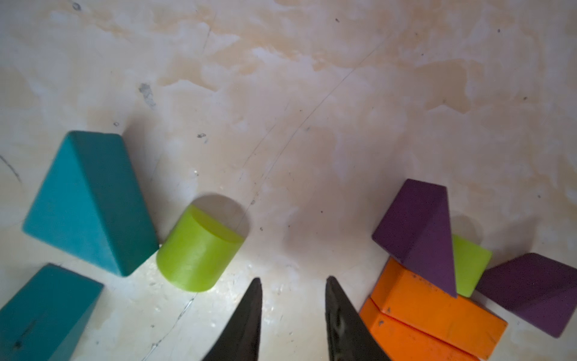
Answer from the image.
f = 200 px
Q: On a centred gripper, which side is a bumper pad against the teal triangle near (87, 200) least needed, left or right?
A: right
Q: With a horizontal ruler's zero at the left edge of the photo, which has the smaller reading, the teal triangle near (87, 200) or the lime-green stub?
A: the teal triangle
Q: If you read the image row by row starting at the bottom edge, which of the lime-green stub or the teal triangle near (87, 200) comes up first?
A: the lime-green stub
Q: Holding the gripper still, which way must the purple triangle near (418, 233) be shifted, left or right as the camera sees it, to end up at the gripper?
A: left
Q: If a cord tied at the lens exactly reached the lime-green stub, would it be too short for the teal triangle near (87, 200)?
A: no
